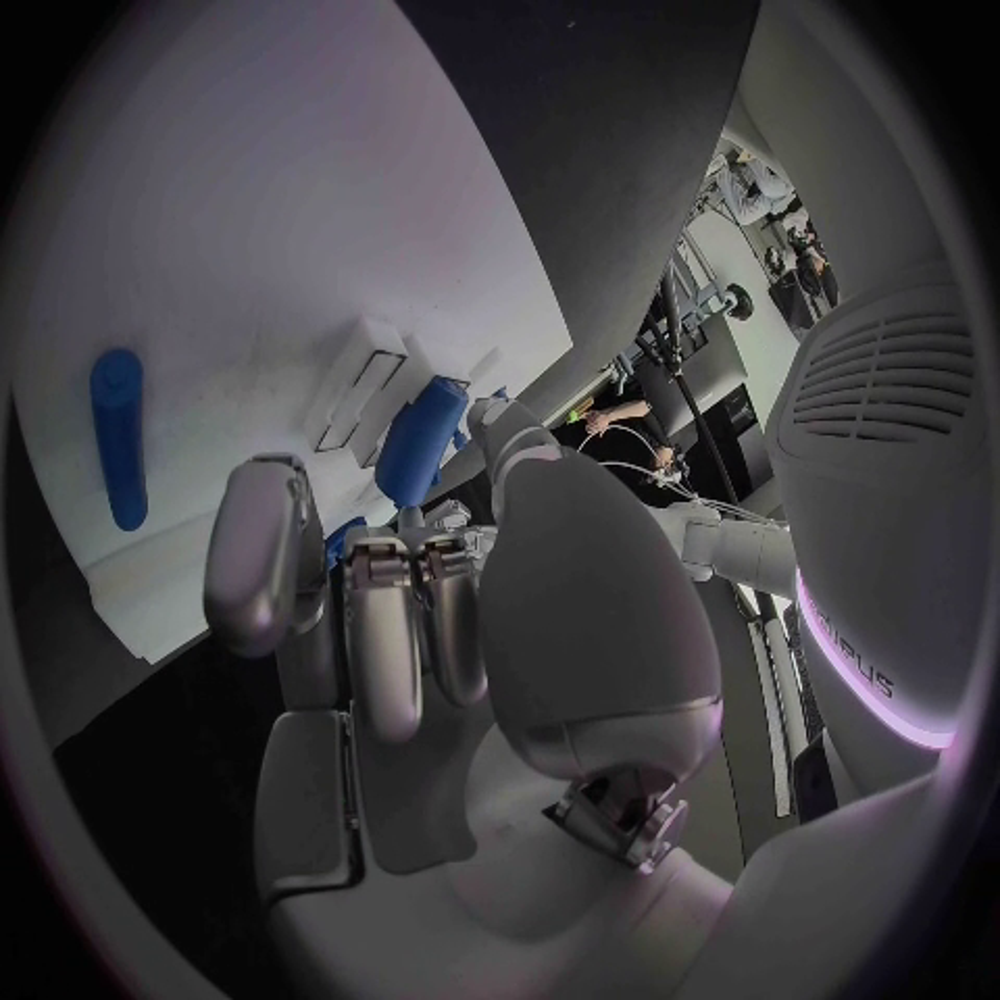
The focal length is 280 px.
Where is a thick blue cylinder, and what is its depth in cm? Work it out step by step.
Pixel: (415, 446)
Endpoints: (390, 428), (441, 451)
Apparent size = sqrt((441 - 390)**2 + (451 - 428)**2) = 56 px
Physical size ~ 2.8 cm
Distance = focal length * physical size / apparent size = 280 * 2.8 / 56 = 14.0 cm
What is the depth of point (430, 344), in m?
0.130
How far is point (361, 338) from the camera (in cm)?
9.1
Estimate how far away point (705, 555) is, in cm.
43.3
